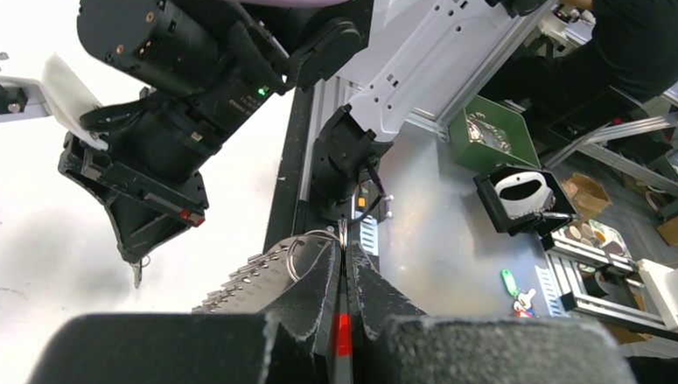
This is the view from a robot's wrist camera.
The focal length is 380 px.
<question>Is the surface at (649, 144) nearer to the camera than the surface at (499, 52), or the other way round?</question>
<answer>surface at (499, 52)</answer>
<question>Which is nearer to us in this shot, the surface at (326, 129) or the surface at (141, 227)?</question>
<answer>surface at (141, 227)</answer>
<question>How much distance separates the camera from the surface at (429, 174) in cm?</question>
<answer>73.0</answer>
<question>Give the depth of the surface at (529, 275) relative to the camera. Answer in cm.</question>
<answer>67.6</answer>
